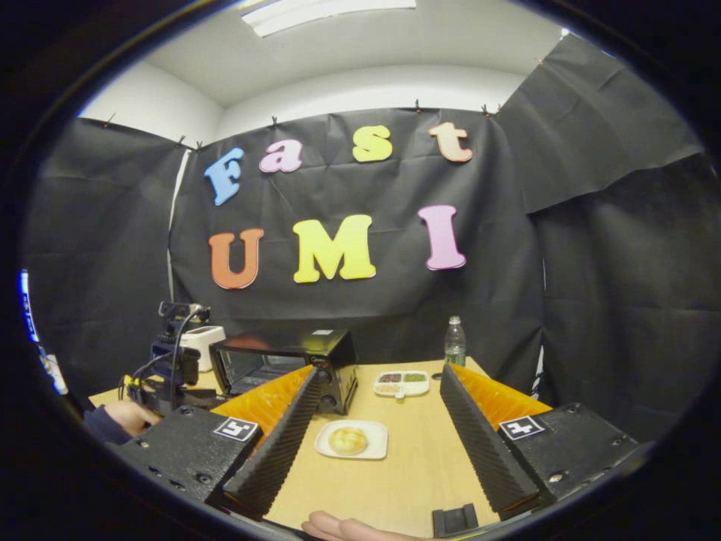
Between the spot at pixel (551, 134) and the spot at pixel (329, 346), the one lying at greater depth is the spot at pixel (551, 134).
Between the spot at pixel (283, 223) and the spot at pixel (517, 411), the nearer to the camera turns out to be the spot at pixel (517, 411).
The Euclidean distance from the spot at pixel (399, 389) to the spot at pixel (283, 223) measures 91.0 cm.
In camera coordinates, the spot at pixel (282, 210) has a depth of 107.6 cm.
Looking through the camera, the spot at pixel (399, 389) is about 59.6 cm away.
